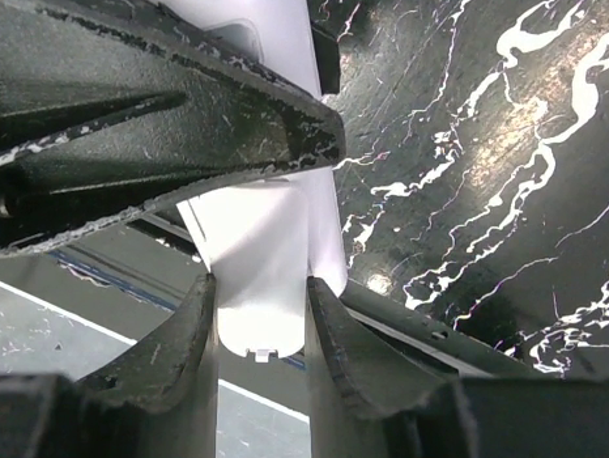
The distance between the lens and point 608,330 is 0.356 meters.
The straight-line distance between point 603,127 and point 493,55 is 0.071 meters.
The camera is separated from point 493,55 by 0.254 meters.
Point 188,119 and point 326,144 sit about 0.028 meters from each other.
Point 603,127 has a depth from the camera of 0.270 meters.
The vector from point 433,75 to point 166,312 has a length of 0.264 meters.
